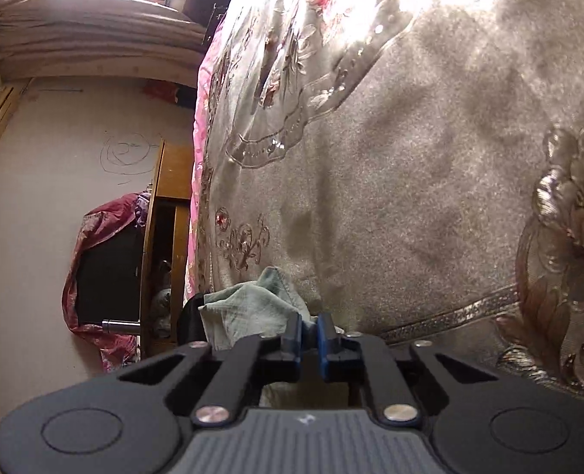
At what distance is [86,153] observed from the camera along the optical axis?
182.4cm

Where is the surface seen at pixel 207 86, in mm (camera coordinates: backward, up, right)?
(-1035, 541, -306)

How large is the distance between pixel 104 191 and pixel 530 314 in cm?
216.6

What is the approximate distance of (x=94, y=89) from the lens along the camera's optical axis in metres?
2.025

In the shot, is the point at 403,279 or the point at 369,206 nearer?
the point at 403,279

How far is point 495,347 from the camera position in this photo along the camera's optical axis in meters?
0.086

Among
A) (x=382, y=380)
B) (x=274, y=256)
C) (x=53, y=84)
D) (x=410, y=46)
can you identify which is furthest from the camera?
(x=53, y=84)

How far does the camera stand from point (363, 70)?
0.164m

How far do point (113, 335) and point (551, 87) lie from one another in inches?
65.22

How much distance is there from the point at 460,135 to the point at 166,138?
7.847ft

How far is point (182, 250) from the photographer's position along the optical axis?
1333 mm

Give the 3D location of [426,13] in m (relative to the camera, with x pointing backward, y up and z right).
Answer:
(-0.114, 0.106, 0.062)

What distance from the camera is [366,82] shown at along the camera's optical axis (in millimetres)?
162

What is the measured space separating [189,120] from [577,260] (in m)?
2.606

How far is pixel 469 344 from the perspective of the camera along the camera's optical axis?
97mm

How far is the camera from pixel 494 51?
0.272 feet

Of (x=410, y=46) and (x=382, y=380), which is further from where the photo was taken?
(x=410, y=46)

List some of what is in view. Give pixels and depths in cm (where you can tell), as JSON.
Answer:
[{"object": "black garment", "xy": [190, 317], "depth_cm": 51.2}, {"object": "wooden cabinet", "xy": [168, 235], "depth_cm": 142.8}, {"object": "bunched pants", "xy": [258, 304]}]
